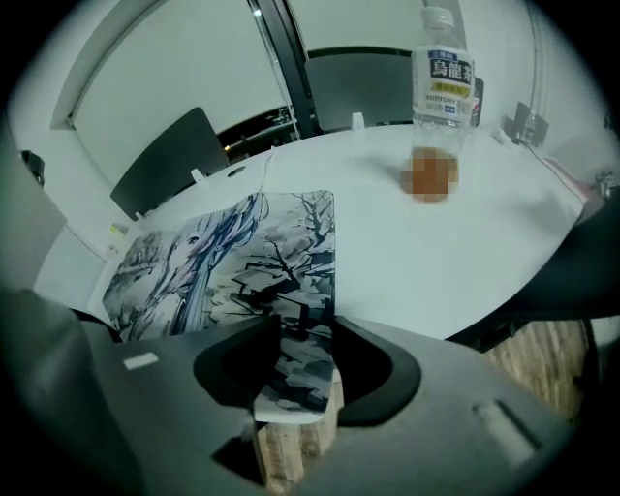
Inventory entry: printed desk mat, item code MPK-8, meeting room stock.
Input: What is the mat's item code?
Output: MPK-8
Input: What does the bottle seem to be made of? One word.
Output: Plastic
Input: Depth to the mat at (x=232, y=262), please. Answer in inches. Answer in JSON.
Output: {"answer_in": 6.0}
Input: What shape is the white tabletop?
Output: Rounded, like an oval
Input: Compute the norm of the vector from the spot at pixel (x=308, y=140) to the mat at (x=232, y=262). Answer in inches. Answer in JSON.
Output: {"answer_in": 18.2}
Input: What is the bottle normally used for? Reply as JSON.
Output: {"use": "holding a drink"}
